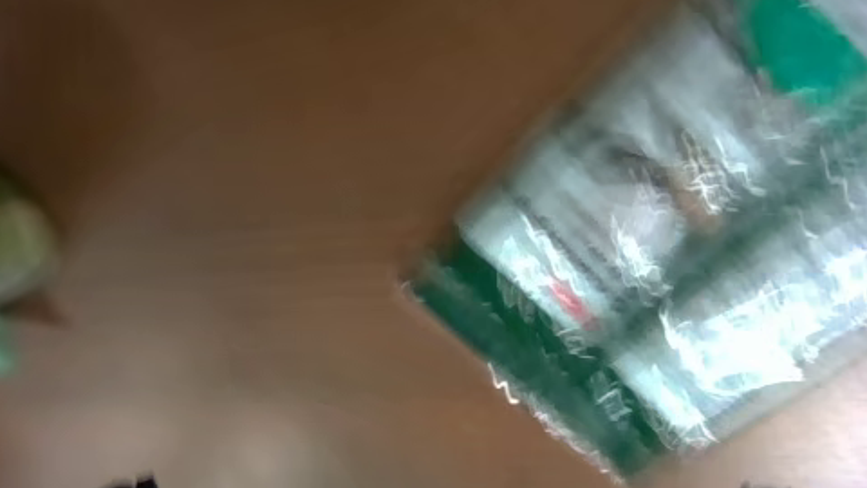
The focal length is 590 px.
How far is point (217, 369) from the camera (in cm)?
32.1
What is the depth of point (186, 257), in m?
0.296
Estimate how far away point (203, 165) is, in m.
0.271
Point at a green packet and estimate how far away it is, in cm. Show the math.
Position in the image: (759, 194)
Edge pixels: (646, 45), (866, 346)
Size in pixels = √((866 − 646)² + (346 − 45)²) = 373 px
Physical size ≈ 14.4 cm
Distance from the camera = focal length × physical size ÷ size in pixels = 590 × 14.4 ÷ 373 = 22.8 cm
